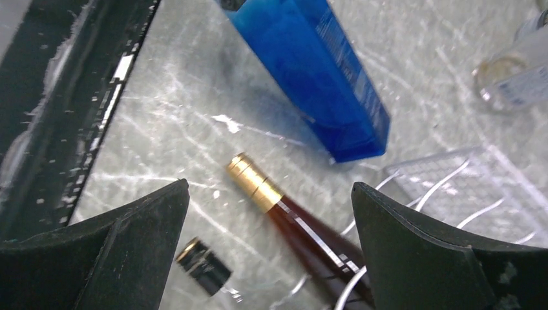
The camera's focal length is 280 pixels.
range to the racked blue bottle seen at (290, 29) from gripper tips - 5.2 inches
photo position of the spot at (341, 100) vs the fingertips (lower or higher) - Higher
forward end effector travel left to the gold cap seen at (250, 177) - 3.2 inches
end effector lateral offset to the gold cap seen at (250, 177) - Left: 0.9 inches
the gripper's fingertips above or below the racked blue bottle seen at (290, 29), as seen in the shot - Below
